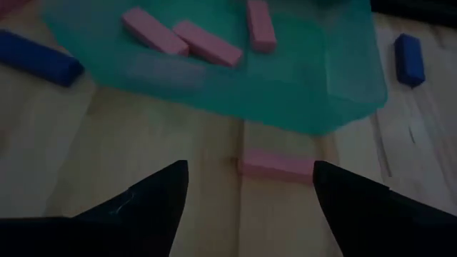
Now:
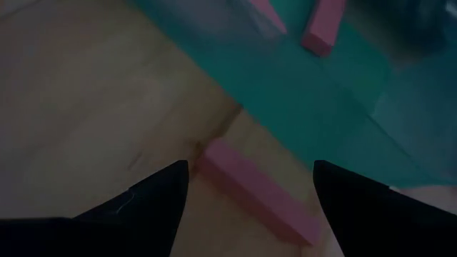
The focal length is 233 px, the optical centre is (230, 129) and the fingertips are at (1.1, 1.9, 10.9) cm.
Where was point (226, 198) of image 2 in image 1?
[268, 180]
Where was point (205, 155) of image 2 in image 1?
[243, 164]
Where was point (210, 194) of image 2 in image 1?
[257, 184]
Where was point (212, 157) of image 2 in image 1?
[247, 162]
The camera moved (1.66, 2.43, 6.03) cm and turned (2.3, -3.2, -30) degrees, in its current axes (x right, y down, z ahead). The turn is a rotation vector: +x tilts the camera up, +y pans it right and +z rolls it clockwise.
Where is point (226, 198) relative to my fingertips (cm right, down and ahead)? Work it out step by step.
Same point in image 1: (268, 180)
Lens distortion: small
Corrected for the turn = (268, 180) rotated by (-2.3, 3.2, 30) degrees = (248, 206)
Parallax in x = 248 - 226 = 22 px
Pixels from centre = 248 - 230 = 18 px
Depth = (focal length * move right - pixels from centre * move ahead) / parallax = (233 * 1.66 - 18 * 6.03) / 22 = (386.78 - 108.54) / 22 = 278.24 / 22 = 12.6 cm
Right of the camera = (x - centre x) * depth / focal length = (226 - 230) * 12.6 / 233 = -0.2 cm
Down from the camera = (y - centre y) * depth / focal length = (198 - 129) * 12.6 / 233 = 3.7 cm
Offset = (right, down, depth) - fingertips = (-0.2, 3.7, 12.6) - (1.1, 1.9, 10.9) = (-1.3, 1.8, 1.7) cm
Would the fingertips close on that exact spot? no
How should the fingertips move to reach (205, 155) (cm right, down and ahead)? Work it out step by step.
Same point in image 1: (243, 164)
Lens distortion: small
Corrected for the turn = (243, 164) rotated by (-2.3, 3.2, 30) degrees = (234, 178)
Parallax in x = 234 - 205 = 29 px
Pixels from centre = 234 - 230 = 4 px
Depth = (focal length * move right - pixels from centre * move ahead) / parallax = (233 * 1.66 - 4 * 6.03) / 29 = (386.78 - 24.12) / 29 = 362.66 / 29 = 12.5 cm
Right of the camera = (x - centre x) * depth / focal length = (205 - 230) * 12.5 / 233 = -1.3 cm
Down from the camera = (y - centre y) * depth / focal length = (155 - 129) * 12.5 / 233 = 1.4 cm
Offset = (right, down, depth) - fingertips = (-1.3, 1.4, 12.5) - (1.1, 1.9, 10.9) = (-2.4, -0.5, 1.6) cm
Would the fingertips close on that exact spot? no
